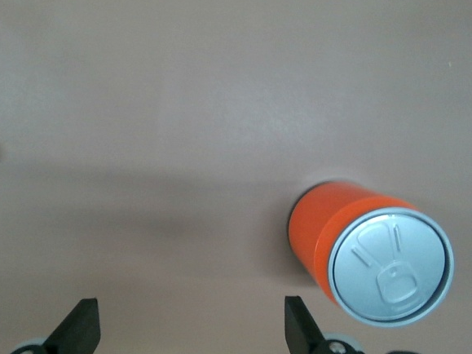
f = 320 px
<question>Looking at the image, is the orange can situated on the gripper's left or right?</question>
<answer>right</answer>
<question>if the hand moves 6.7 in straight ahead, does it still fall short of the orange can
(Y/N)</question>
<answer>Y</answer>
